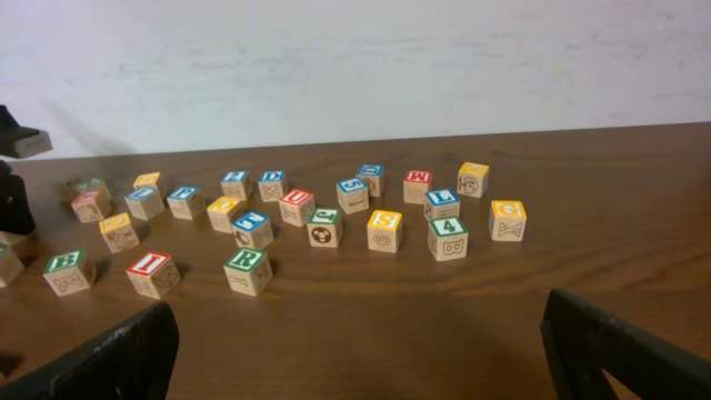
Teleop here, how wide is the block at pixel [248, 268] so I can set the jaws?
A: 4.6 cm B: 2.5 cm
Answer: A
Teleop here, how wide is the cube at pixel [386, 220] so I can set the jaws?
A: 5.3 cm B: 1.6 cm C: 2.3 cm D: 3.5 cm
Answer: D
what is distance of the cube at pixel [386, 220] to the camera
A: 69.7 cm B: 36.2 cm C: 258.1 cm D: 134.2 cm
Answer: B
